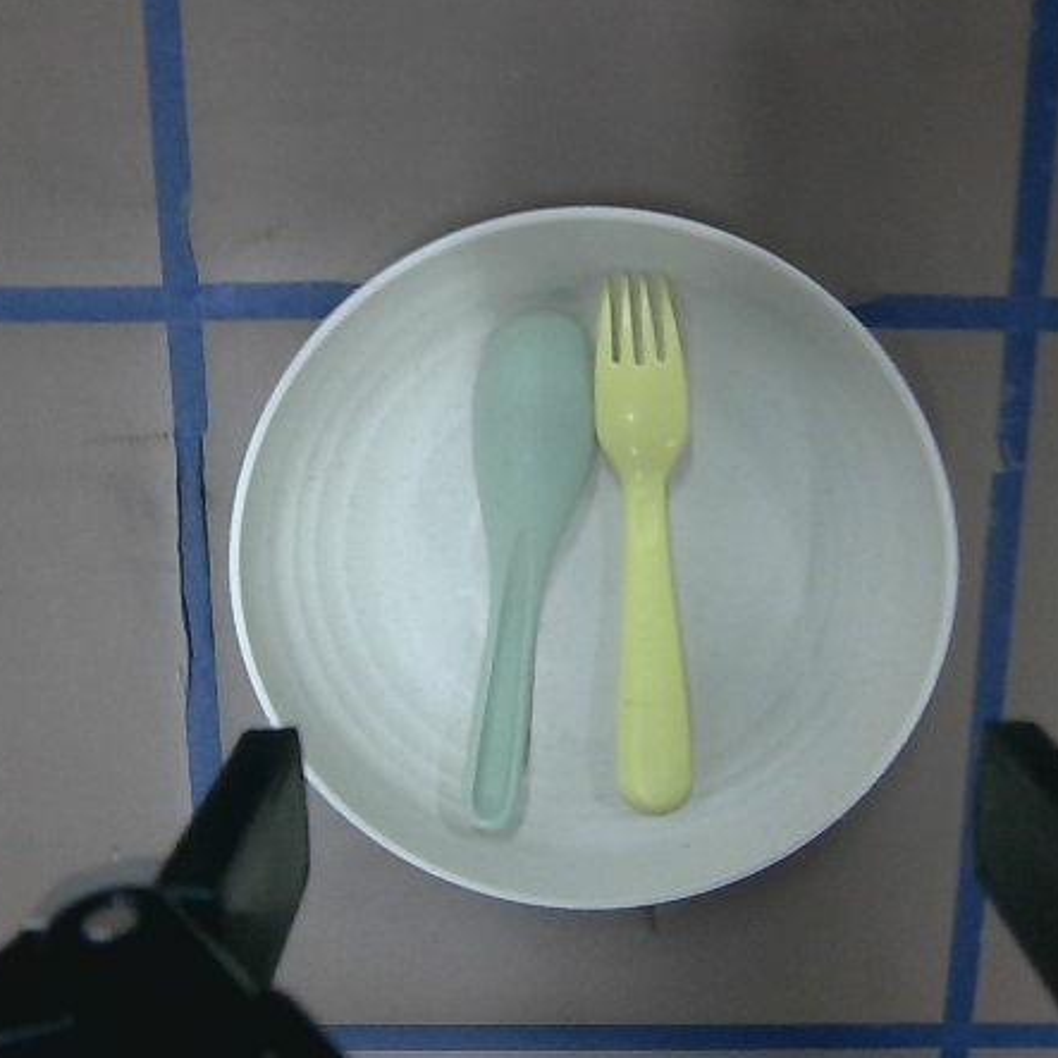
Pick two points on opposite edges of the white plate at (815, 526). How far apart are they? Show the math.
Actual span ≈ 20.0 cm
Edges: (400, 261), (785, 857)
Apparent span = √((785 - 400)² + (857 - 261)²) = 710 px
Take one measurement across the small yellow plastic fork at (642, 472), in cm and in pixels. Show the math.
Actual span ≈ 15.8 cm
Edges: (641, 278), (645, 810)
Apparent span = √((645 - 641)² + (810 - 278)²) = 532 px
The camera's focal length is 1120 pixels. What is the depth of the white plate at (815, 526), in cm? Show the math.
Depth = focal length × actual span / apparent span = 1120 × 20.0 / 710 = 31.5 cm
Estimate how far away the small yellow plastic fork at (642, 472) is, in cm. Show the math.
Depth = focal length × actual span / apparent span = 1120 × 15.8 / 532 = 33.3 cm
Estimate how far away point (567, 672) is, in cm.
34.8
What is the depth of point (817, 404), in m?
0.330
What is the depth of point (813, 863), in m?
0.361
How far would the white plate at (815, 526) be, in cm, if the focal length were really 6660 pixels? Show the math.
Depth = focal length × actual span / apparent span = 6660 × 20.0 / 710 = 187.6 cm
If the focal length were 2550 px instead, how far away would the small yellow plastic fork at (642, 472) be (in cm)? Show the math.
Depth = focal length × actual span / apparent span = 2550 × 15.8 / 532 = 75.7 cm
